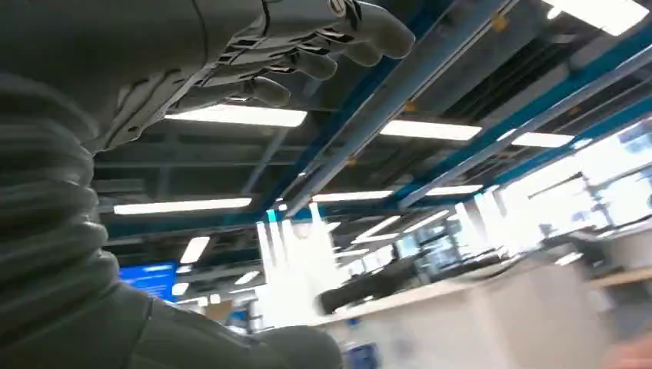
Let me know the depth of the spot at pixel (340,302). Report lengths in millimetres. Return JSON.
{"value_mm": 650}
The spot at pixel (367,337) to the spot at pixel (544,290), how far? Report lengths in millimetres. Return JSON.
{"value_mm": 397}
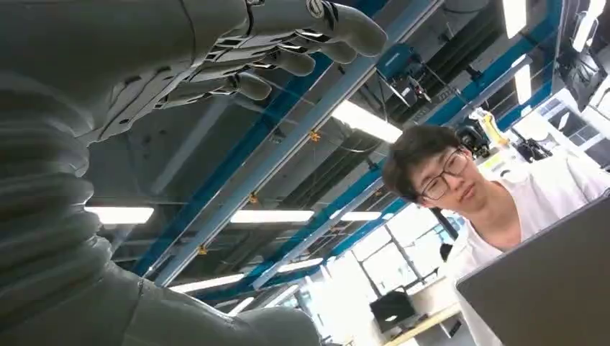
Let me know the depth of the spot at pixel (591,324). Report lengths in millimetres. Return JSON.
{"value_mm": 228}
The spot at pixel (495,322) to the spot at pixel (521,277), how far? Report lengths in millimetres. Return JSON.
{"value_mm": 45}
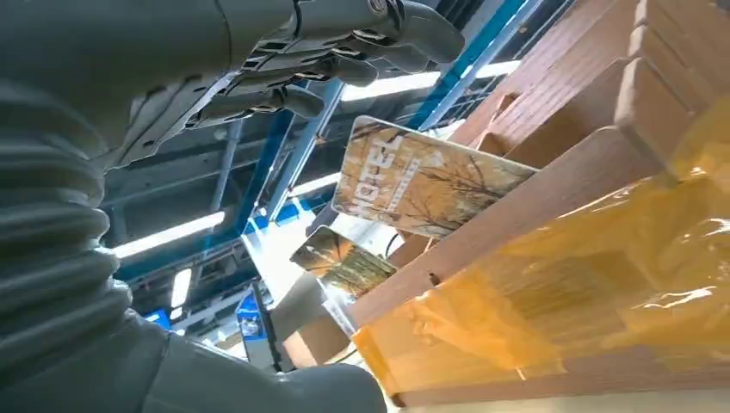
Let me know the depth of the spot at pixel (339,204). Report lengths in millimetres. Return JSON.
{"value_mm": 149}
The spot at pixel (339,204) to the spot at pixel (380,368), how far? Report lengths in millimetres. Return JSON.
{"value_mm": 134}
